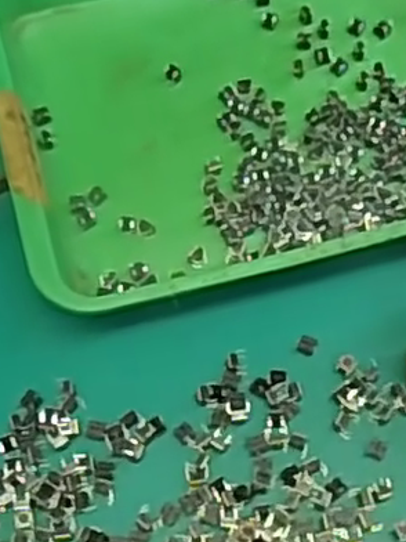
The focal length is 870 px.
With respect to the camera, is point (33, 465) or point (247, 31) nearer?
point (33, 465)

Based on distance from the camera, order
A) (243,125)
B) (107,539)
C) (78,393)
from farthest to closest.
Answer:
(243,125)
(78,393)
(107,539)

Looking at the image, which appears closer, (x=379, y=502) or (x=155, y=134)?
(x=379, y=502)

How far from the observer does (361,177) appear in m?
0.357

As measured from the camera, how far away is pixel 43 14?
0.388 meters

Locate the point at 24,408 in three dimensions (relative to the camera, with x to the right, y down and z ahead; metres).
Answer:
(-0.065, 0.050, 0.311)

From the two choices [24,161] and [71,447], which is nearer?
[71,447]

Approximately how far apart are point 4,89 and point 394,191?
0.160 metres

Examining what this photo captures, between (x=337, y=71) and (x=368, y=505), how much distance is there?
0.615 feet

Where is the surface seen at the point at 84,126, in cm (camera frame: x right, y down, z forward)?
(-4.9, -5.9, 37.0)

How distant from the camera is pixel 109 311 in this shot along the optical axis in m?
0.324

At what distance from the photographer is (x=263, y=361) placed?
0.320 m

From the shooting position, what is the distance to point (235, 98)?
14.62 inches

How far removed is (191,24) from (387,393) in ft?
0.609

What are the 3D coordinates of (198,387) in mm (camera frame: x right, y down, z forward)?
(-2, 43, 314)

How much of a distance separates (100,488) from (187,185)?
12.9 centimetres

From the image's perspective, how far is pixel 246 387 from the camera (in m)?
0.314

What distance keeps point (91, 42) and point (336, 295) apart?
156 millimetres

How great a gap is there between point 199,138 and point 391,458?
0.152m

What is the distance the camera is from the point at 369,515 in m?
0.288

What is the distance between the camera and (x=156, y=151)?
36.6cm

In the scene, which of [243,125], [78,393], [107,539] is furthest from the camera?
[243,125]

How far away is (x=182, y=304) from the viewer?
0.325m
